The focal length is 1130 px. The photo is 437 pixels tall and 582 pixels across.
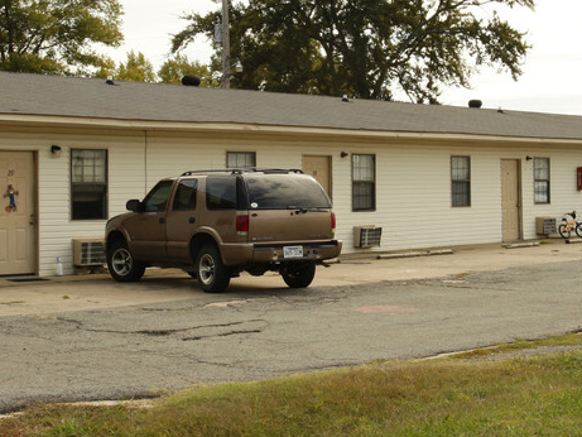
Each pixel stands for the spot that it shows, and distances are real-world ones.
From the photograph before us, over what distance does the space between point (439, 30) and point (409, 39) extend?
1.39 meters

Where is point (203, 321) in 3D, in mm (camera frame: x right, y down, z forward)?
(-1082, 1261, 13999)

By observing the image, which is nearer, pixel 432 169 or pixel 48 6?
pixel 432 169

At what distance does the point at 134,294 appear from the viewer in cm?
1740

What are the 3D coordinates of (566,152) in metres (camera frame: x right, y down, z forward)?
(7.87, -1.93, 32.71)

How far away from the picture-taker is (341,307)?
15522 mm

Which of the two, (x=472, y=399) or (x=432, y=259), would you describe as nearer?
(x=472, y=399)

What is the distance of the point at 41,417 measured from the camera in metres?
8.37

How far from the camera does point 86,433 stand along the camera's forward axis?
7813mm

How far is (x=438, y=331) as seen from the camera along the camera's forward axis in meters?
13.0

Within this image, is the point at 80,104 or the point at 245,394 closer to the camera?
the point at 245,394

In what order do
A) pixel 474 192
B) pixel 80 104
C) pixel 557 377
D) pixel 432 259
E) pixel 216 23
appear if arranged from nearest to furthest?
pixel 557 377
pixel 80 104
pixel 432 259
pixel 474 192
pixel 216 23

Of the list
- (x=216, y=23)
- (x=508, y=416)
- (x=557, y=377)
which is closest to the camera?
(x=508, y=416)

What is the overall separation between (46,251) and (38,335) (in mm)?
7457

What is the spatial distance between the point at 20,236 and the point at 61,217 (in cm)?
87

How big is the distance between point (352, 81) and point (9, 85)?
1198 inches

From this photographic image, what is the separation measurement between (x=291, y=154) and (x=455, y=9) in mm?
27601

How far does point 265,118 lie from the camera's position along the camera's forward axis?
80.2 ft

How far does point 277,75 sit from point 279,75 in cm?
12

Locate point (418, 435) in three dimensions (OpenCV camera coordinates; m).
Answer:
(0.80, 1.36, 7.32)

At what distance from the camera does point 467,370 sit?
9.54m

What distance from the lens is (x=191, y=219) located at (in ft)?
58.1

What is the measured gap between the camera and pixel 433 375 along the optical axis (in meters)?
9.31
